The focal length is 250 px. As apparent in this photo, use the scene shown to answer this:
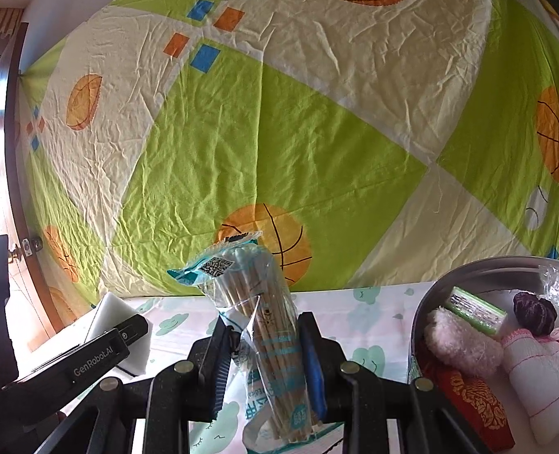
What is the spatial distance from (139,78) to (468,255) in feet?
1.927

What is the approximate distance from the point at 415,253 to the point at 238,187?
0.266m

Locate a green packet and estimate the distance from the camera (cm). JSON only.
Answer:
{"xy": [477, 309], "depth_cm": 16.4}

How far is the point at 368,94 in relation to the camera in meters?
0.262

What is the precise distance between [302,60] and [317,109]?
0.071m

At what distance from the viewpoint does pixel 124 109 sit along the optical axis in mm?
335

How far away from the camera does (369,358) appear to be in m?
0.216

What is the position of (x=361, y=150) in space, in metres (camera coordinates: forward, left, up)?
(0.285, -0.099, 0.094)

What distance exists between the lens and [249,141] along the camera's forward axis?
1.012ft

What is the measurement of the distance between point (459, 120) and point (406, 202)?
140mm

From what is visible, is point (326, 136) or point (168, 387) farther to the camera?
point (326, 136)

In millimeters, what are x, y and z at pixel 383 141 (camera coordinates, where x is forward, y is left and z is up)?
(277, -126, 105)

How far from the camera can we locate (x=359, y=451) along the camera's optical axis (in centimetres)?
3.8

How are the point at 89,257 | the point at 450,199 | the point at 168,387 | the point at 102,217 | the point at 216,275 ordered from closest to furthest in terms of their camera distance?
the point at 168,387, the point at 216,275, the point at 450,199, the point at 102,217, the point at 89,257

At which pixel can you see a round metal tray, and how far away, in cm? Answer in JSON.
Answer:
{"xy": [479, 270], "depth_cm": 21.5}

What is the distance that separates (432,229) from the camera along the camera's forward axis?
1.020 ft

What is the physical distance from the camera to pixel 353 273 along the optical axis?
356 mm

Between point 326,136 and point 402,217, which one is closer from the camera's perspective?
point 326,136

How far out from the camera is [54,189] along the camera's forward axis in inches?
16.76

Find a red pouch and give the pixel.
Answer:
[475,406]
